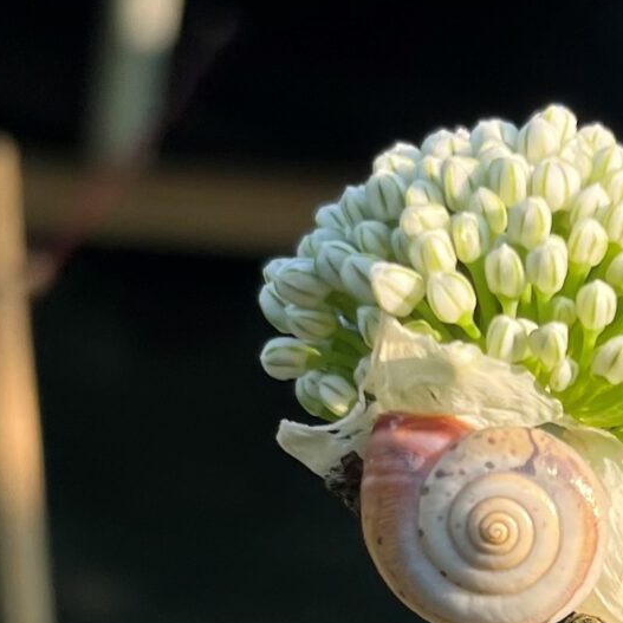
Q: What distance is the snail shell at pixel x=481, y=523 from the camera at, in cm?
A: The camera is 15.0 centimetres from the snail shell at pixel x=481, y=523.
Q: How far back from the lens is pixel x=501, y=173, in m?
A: 0.165 metres from the camera.
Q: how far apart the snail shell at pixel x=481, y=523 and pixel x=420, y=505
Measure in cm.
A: ~0.5 centimetres
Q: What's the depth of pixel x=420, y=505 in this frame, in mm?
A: Maybe 152 millimetres.
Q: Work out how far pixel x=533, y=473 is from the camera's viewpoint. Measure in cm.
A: That's 15.3 centimetres.
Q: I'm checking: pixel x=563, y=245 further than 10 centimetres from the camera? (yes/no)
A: yes
